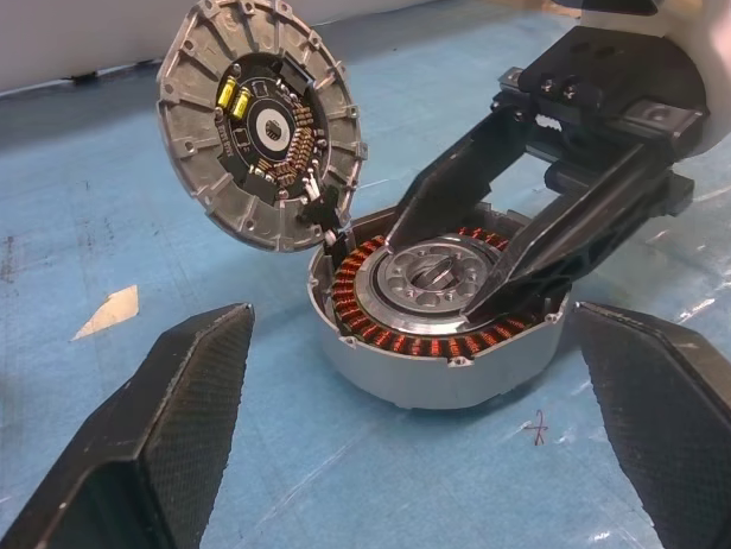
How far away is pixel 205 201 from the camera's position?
138 mm

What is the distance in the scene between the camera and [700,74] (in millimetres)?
142

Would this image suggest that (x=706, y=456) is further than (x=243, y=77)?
No

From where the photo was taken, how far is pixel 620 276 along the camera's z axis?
8.31 inches

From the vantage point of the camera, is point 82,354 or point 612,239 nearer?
point 612,239

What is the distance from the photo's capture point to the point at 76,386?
0.192 m

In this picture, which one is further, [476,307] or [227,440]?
[476,307]

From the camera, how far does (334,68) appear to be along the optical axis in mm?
157

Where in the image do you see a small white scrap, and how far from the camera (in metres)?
(105, 314), 0.227 metres

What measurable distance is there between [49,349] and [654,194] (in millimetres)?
253

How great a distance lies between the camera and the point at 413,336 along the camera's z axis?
0.152 meters

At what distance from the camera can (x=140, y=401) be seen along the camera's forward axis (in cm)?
6.5

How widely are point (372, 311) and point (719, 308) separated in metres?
0.147

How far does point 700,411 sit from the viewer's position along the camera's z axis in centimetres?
6.4

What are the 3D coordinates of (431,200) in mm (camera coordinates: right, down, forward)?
(26, -29, 181)

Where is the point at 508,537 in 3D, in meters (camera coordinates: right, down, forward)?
(0.040, 0.074, 0.130)

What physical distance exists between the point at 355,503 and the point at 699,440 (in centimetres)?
10.4
